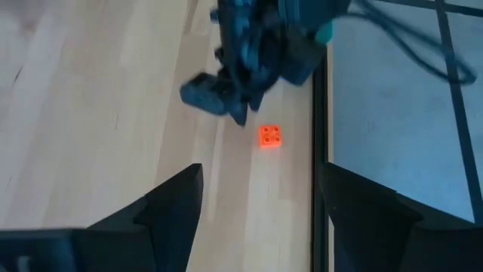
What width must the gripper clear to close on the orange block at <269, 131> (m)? 0.035 metres.
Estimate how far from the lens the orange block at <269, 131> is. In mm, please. 391 millimetres.
